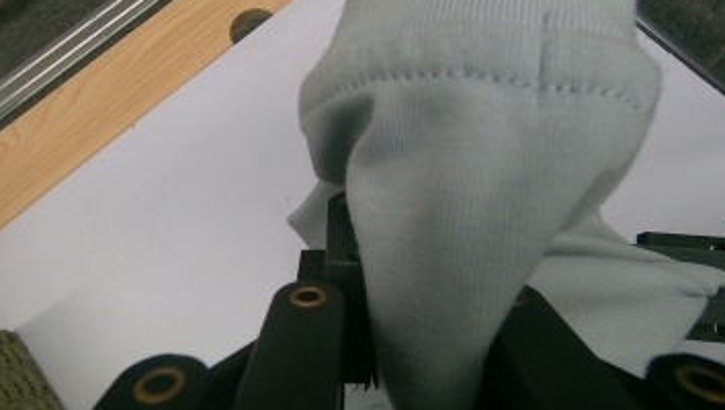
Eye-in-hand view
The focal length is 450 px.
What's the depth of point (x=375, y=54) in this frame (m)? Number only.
0.068
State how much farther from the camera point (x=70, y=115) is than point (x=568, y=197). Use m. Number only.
0.340
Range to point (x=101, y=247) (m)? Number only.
0.356
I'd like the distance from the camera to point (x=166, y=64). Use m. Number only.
0.418
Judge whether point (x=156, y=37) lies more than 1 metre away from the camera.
no
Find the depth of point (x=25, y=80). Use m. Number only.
1.023
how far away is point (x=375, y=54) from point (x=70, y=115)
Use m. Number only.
0.441
